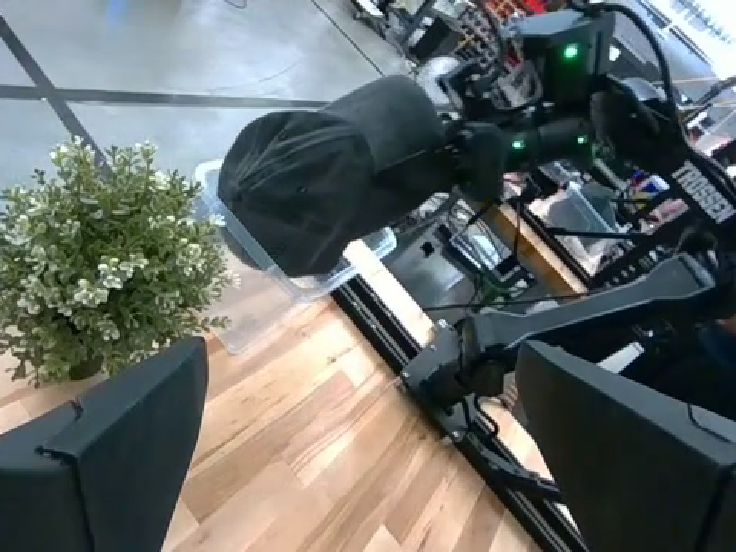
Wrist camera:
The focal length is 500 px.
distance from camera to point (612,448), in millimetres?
Roughly 79 mm.
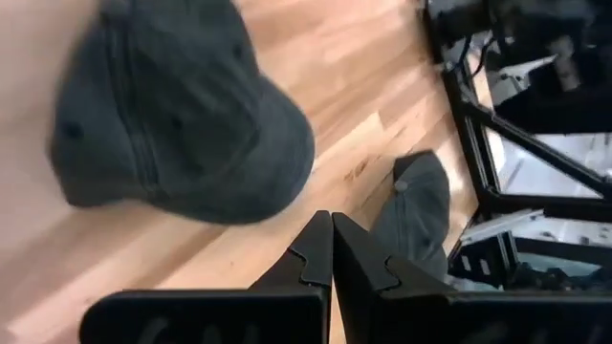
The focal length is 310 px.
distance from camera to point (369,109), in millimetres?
Roughly 482 mm.
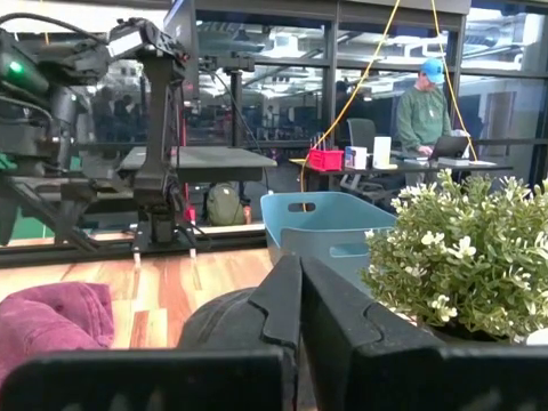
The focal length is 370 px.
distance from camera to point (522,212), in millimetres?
Roughly 309 mm.
